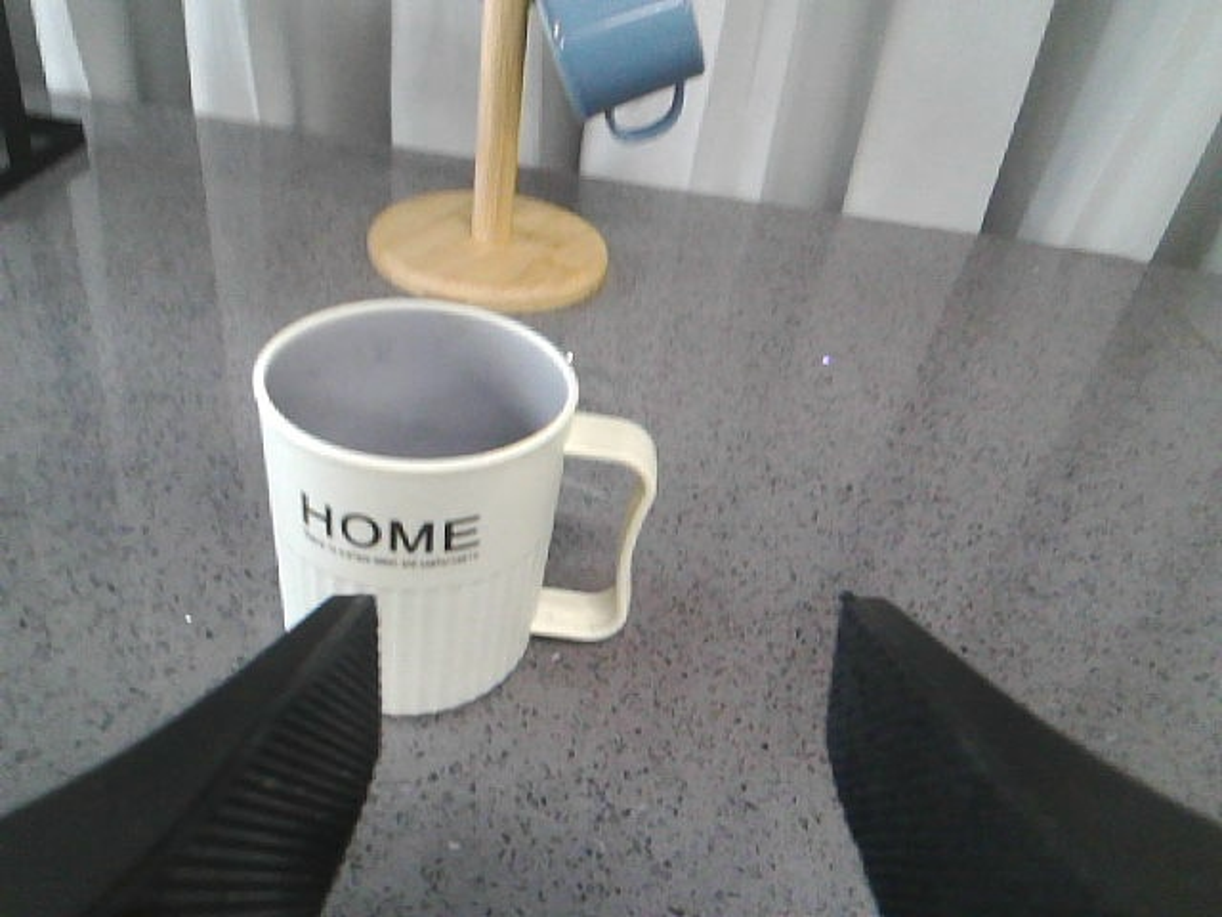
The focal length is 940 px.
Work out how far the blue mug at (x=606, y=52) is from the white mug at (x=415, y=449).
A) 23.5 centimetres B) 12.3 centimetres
A
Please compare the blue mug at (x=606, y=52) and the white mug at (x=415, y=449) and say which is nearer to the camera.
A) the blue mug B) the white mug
B
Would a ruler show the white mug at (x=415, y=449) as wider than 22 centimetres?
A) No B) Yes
A
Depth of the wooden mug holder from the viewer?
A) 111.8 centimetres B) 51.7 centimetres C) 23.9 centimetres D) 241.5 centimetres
B
